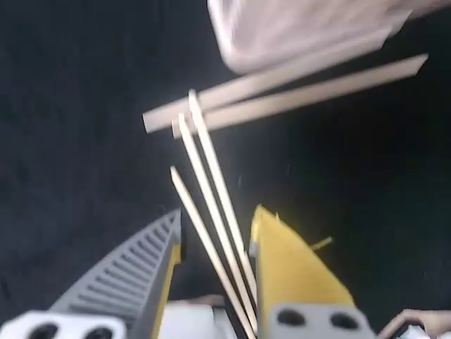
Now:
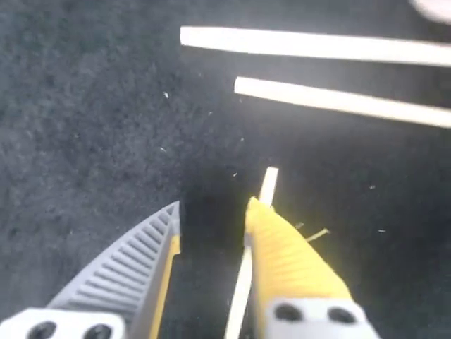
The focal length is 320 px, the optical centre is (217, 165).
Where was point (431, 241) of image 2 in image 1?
[336, 159]
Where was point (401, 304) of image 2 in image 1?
[338, 204]
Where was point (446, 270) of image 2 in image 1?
[357, 174]
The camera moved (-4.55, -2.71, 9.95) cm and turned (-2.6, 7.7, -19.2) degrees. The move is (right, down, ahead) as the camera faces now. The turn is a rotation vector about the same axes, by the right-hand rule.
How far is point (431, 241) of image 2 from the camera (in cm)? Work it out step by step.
In image 1: (336, 159)
Lens distortion: small
Corrected for the turn = (336, 159) rotated by (2.6, -7.7, 19.2) degrees = (288, 176)
Shift in x = 288 - 431 = -143 px
Pixels from centre = 288 - 217 = 71 px
Depth = (focal length * move right - pixels from centre * move ahead) / shift = (320 * (-4.55) - 71 * 9.95) / (-143) = (-1456 - 706.45) / (-143) = -2162.45 / (-143) = 15.1 cm
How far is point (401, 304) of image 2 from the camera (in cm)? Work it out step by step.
In image 1: (338, 204)
Lens distortion: small
Corrected for the turn = (338, 204) rotated by (2.6, -7.7, 19.2) degrees = (275, 217)
Shift in x = 275 - 401 = -126 px
Pixels from centre = 275 - 217 = 58 px
Depth = (focal length * move right - pixels from centre * move ahead) / shift = (320 * (-4.55) - 58 * 9.95) / (-126) = (-1456 - 577.1) / (-126) = -2033.1 / (-126) = 16.1 cm
